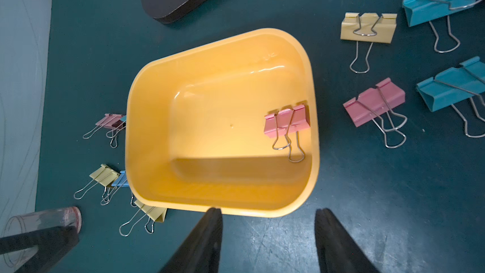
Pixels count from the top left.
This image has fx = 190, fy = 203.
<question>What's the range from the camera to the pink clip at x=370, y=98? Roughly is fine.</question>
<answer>20 cm.</answer>
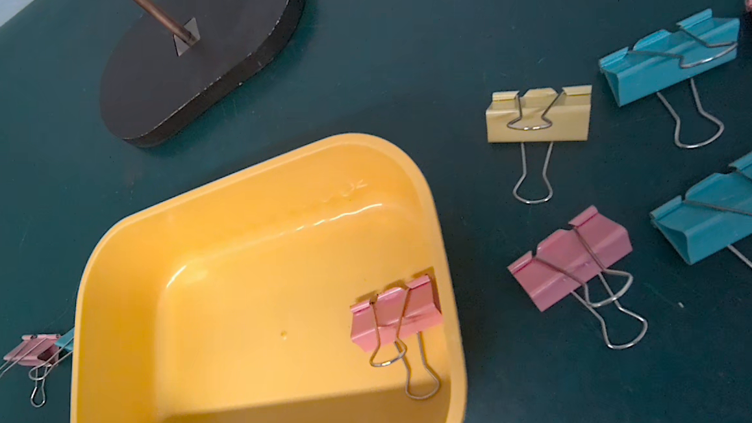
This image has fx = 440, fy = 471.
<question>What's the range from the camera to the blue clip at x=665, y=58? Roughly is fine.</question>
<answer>22 cm.</answer>
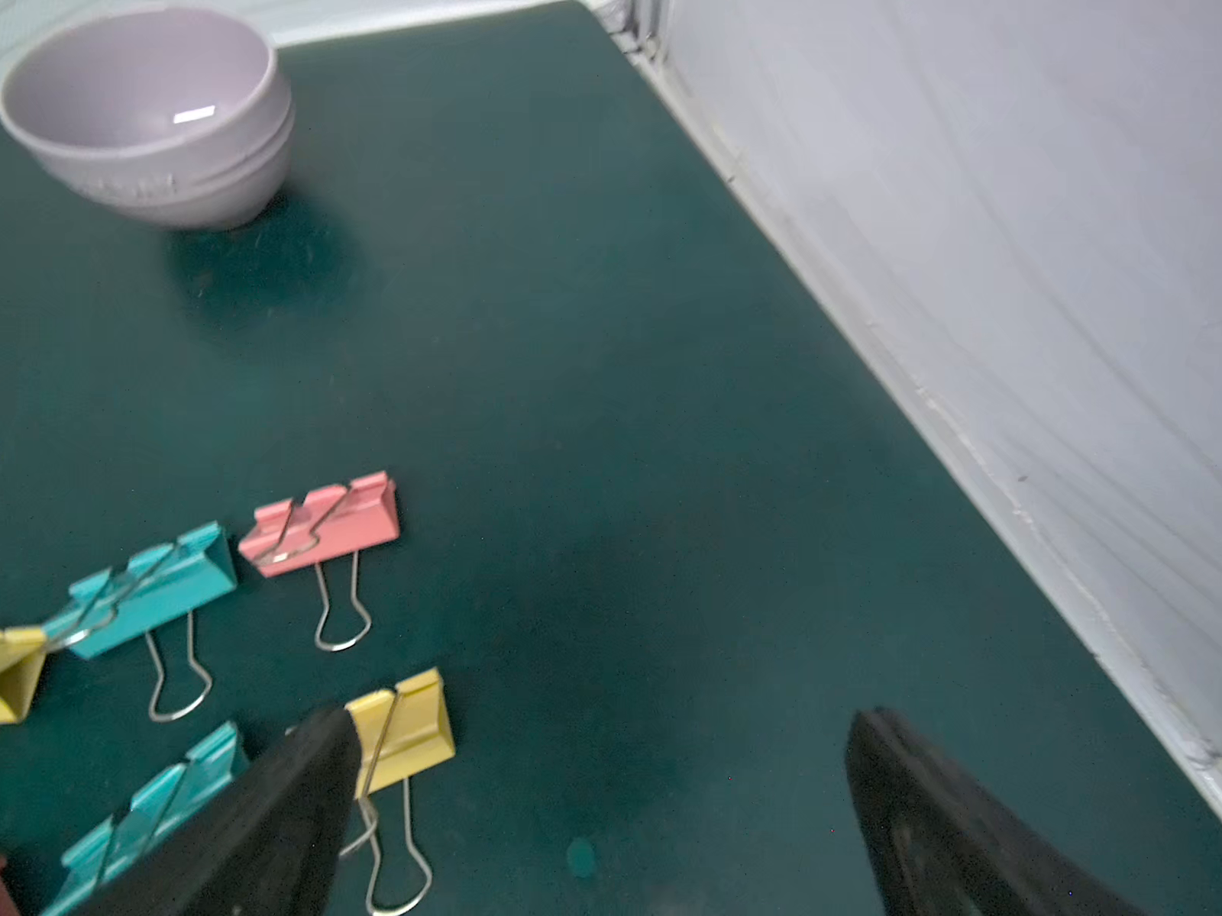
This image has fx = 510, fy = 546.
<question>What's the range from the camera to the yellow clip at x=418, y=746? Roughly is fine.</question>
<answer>18 cm.</answer>
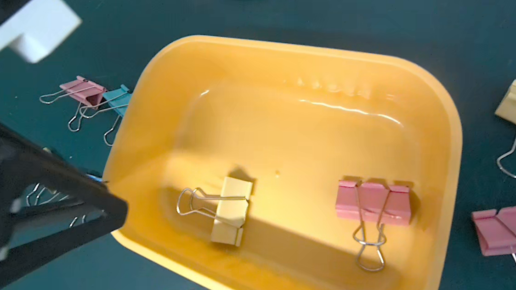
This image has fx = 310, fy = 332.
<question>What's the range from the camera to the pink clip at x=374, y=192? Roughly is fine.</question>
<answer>24 cm.</answer>
